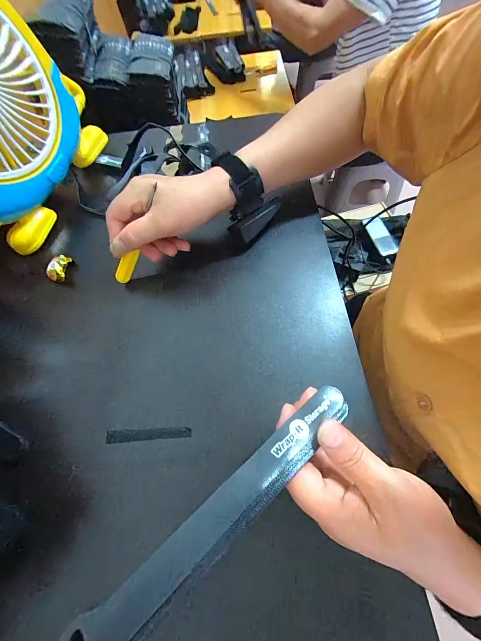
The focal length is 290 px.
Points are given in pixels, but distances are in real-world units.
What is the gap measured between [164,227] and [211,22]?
54.10 inches

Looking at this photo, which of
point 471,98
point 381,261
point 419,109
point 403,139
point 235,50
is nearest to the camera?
point 471,98

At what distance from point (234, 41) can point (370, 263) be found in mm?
936

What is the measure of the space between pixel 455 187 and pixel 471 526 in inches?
10.24

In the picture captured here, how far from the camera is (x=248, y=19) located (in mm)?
762

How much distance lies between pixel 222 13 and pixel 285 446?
5.185ft

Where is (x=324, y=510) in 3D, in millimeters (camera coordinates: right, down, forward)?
(55, 122, 199)

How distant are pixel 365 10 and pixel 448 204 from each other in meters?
0.708

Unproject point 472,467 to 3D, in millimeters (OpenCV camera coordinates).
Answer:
(158, 98, 201)

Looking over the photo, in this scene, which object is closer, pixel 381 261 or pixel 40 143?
pixel 40 143

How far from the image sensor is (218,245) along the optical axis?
13.72 inches

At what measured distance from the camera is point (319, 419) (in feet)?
0.692

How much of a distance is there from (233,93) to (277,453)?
1057 millimetres

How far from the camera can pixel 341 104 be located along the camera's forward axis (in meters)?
0.292

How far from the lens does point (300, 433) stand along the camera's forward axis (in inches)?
8.08

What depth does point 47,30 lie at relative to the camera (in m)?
0.454

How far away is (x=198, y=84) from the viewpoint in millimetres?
829

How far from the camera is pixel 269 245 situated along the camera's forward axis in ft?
1.160

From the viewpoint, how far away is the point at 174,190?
0.281 metres

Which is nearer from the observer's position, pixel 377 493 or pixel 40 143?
pixel 377 493

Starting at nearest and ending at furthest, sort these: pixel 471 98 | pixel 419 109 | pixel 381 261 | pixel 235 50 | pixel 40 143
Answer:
1. pixel 471 98
2. pixel 419 109
3. pixel 40 143
4. pixel 381 261
5. pixel 235 50

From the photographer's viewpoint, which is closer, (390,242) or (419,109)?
(419,109)

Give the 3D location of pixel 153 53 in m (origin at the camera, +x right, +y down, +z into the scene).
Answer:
(-0.193, -0.596, 0.588)
